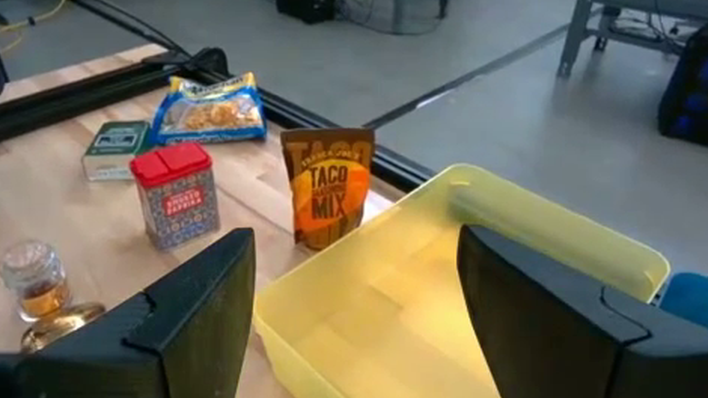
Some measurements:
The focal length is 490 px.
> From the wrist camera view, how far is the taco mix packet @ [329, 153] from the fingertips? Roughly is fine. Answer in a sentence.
The gap from the gripper tips to the taco mix packet @ [329, 153] is around 30 cm.
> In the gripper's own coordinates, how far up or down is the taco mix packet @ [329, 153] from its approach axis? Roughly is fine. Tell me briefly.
Shift 8 cm down.
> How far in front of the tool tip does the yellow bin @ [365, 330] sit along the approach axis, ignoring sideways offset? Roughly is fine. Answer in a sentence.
In the pointing direction, the distance still to close between the jaws and the yellow bin is 22 cm.
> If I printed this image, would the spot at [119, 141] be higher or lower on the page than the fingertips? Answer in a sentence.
In the image, the spot at [119, 141] appears higher than the fingertips.
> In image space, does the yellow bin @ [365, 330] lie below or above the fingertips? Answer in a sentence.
In the image, the yellow bin @ [365, 330] is below the fingertips.
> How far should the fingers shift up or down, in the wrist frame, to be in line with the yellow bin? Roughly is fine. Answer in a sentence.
In the tool frame, the up-or-down offset from the tool line to the yellow bin is 20 cm down.
